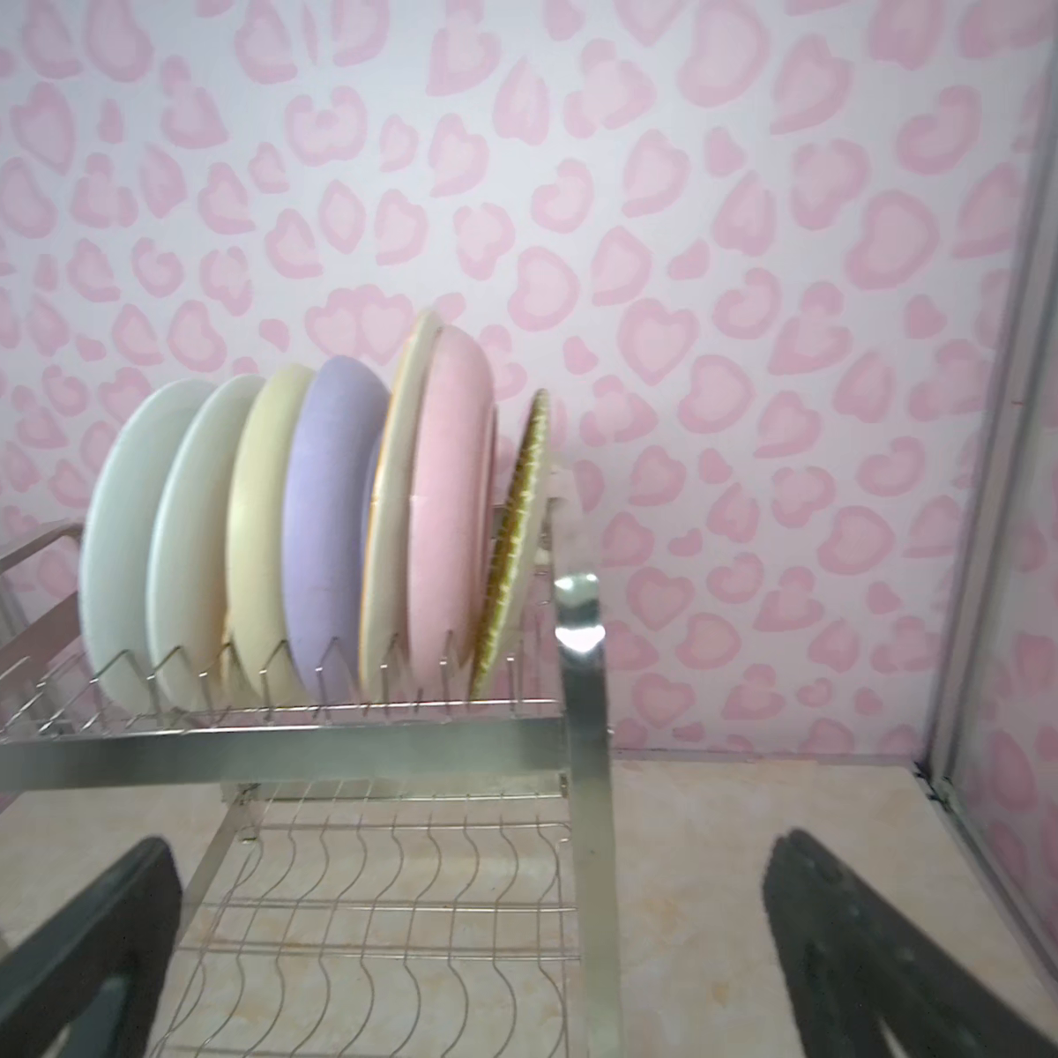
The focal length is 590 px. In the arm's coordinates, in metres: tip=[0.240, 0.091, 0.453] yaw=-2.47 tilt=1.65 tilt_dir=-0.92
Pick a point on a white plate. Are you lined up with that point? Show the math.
White plate: at (188, 541)
Where the gripper would land, going straight down: below the image
Offset right in the image ≈ -0.136 m
Offset up in the image ≈ 0.199 m
Image right, in the arm's axes = (cos(yaw), sin(yaw)) = (cos(-2.47), sin(-2.47)) = (-0.783, -0.622)
Image up, in the arm's axes = (-sin(yaw), cos(yaw)) = (0.622, -0.783)
Move = offset right · image right + offset up · image up = -0.136 · (-0.783, -0.622) + 0.199 · (0.622, -0.783) = (0.230, -0.071) m
New position = tip + move = (0.240, 0.091) + (0.230, -0.071) = (0.470, 0.020) m
Length of the move = √(0.230² + (-0.071)²) = 0.241 m
Lined up (within 0.02 m)? 0.241 ≥ 0.02, so no
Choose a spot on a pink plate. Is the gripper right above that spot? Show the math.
Pink plate: at (458, 406)
Where the gripper would land, going straight down: below the image
Offset right in the image ≈ 0.004 m
Offset up in the image ≈ 0.208 m
Image right, in the arm's axes = (cos(yaw), sin(yaw)) = (cos(-2.47), sin(-2.47)) = (-0.783, -0.622)
Image up, in the arm's axes = (-sin(yaw), cos(yaw)) = (0.622, -0.783)
Move = offset right · image right + offset up · image up = 0.004 · (-0.783, -0.622) + 0.208 · (0.622, -0.783) = (0.126, -0.165) m
New position = tip + move = (0.240, 0.091) + (0.126, -0.165) = (0.366, -0.074) m
Length of the move = √(0.126² + (-0.165)²) = 0.208 m
Lined up (within 0.02 m)? 0.208 ≥ 0.02, so no
